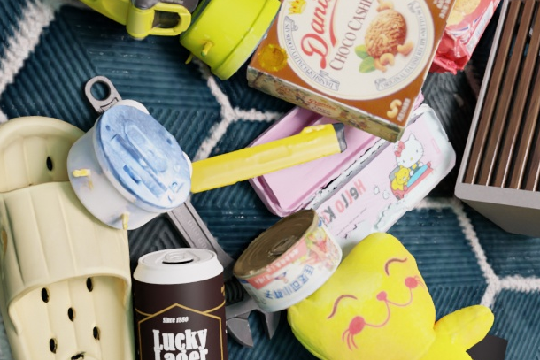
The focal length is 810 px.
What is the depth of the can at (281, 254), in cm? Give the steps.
Opposite edges: (247, 293), (328, 231)
True size ≈ 8.4 cm
Size in the image = sqrt((328 - 247)^2 + (293 - 231)^2) = 102 px
Depth = focal length * true size / size in the image = 810 * 8.4 / 102 = 66.7 cm
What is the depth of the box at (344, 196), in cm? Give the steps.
Opposite edges: (269, 209), (445, 132)
True size ≈ 18.0 cm
Size in the image = sqrt((445 - 269)^2 + (209 - 132)^2) = 192 px
Depth = focal length * true size / size in the image = 810 * 18.0 / 192 = 75.9 cm
